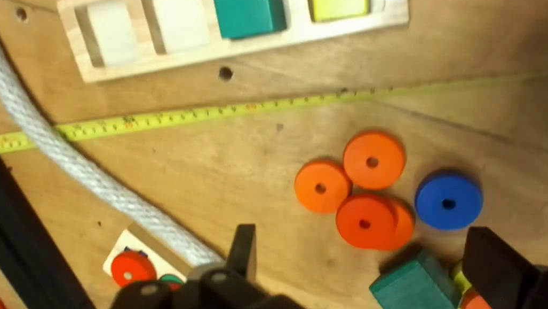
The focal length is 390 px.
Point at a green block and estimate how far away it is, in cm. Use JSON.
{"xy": [249, 14], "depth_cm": 20.9}
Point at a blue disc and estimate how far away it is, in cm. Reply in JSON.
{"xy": [448, 201], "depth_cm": 23.4}
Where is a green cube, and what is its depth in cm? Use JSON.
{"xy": [414, 291], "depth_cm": 24.1}
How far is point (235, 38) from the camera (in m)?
0.22
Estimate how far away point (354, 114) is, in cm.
23.9
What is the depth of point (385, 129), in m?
0.24
